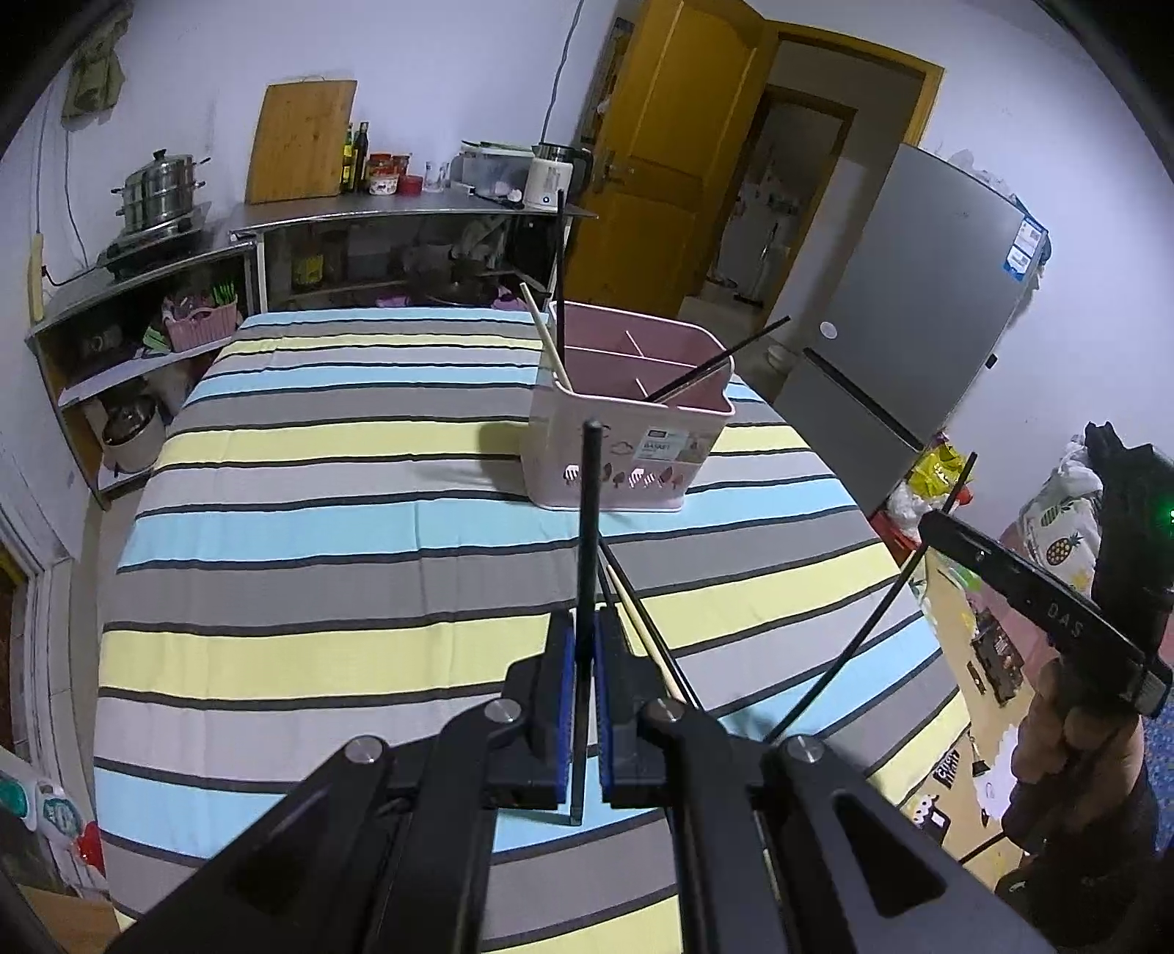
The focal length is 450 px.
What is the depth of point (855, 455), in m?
1.168
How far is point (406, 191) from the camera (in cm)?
116.9
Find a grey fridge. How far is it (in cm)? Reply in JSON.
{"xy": [935, 279], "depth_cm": 80.2}
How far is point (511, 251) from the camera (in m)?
1.642
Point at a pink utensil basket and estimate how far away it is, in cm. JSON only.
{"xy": [621, 365], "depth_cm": 33.5}
